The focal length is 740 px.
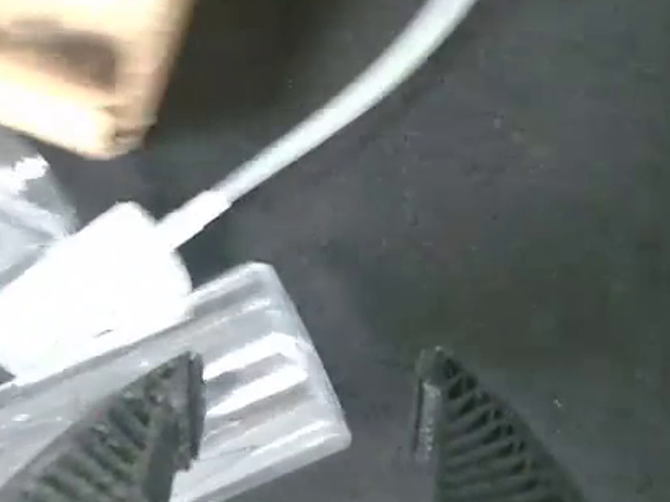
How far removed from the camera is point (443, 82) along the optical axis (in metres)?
0.166

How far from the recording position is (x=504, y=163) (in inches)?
6.73

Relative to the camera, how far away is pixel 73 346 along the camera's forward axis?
153mm

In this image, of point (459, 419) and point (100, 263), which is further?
point (100, 263)

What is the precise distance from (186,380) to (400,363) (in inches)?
2.68

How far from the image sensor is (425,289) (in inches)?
6.85

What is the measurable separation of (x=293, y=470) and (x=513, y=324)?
6.3 centimetres

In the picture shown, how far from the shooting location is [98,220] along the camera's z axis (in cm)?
16.0

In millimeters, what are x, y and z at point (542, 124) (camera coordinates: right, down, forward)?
(45, -28, 170)

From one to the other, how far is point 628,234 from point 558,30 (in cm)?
4.9

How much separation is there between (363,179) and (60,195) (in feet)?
0.222

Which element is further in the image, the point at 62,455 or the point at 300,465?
the point at 300,465

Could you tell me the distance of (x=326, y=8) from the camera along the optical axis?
16.0cm

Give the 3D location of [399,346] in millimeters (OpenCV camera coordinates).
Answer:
(15, 23, 176)

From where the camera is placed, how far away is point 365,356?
0.175m

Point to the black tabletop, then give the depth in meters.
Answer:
[597, 147], 0.172 meters

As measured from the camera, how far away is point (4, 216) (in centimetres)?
15.4

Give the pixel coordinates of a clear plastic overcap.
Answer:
(239, 387)

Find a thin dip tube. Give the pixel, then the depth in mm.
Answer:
[410,49], 164 mm
